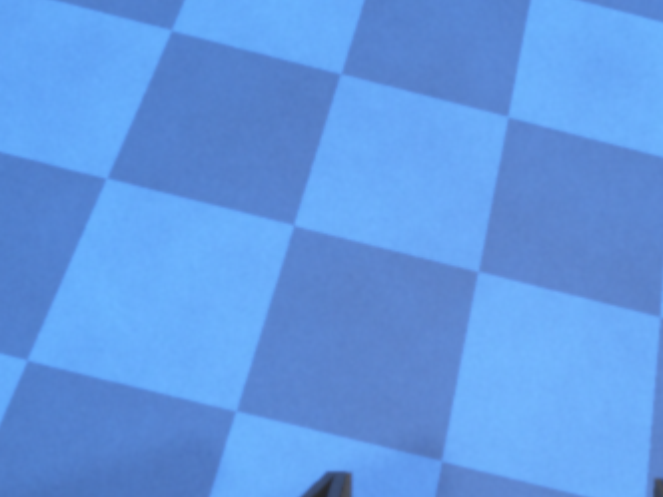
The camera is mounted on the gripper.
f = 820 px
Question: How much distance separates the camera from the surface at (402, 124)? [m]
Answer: 0.217 m

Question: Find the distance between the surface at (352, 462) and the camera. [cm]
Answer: 18.3 cm

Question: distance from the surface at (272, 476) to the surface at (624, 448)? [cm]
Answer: 8.0 cm

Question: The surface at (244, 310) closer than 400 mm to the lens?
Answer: Yes

